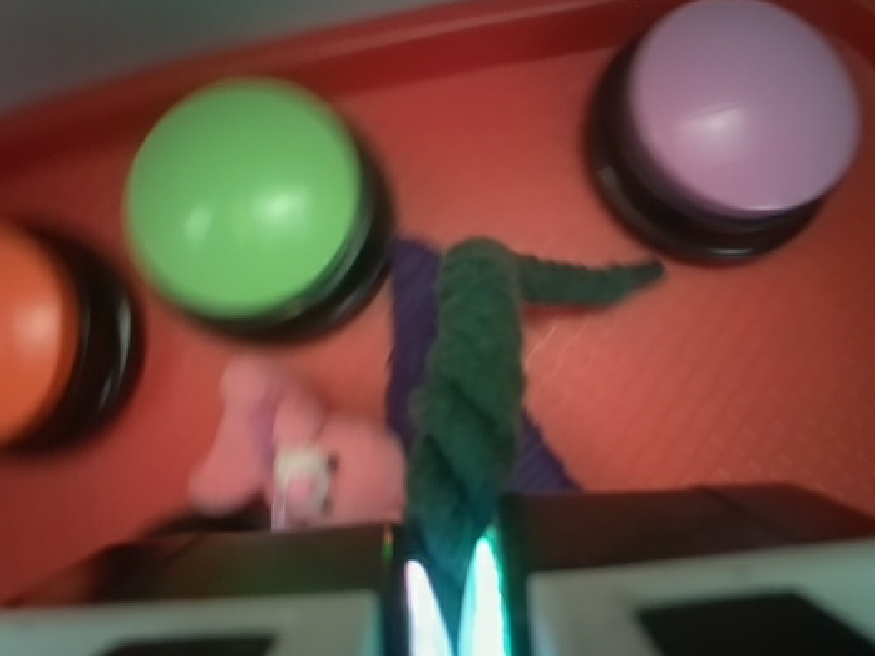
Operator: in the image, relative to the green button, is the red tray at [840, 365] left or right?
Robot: right
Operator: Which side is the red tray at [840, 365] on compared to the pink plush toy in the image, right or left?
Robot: right
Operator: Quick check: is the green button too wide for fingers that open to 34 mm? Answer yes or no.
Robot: yes
